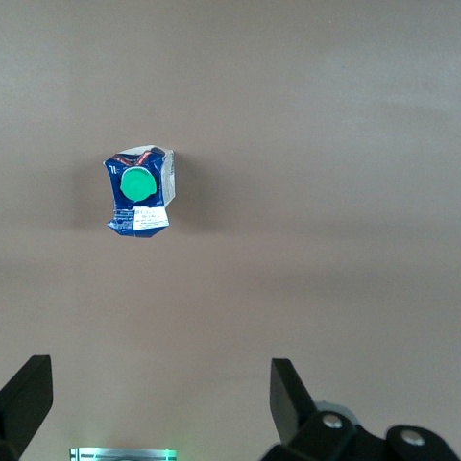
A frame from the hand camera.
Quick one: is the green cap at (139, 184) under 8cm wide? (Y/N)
Y
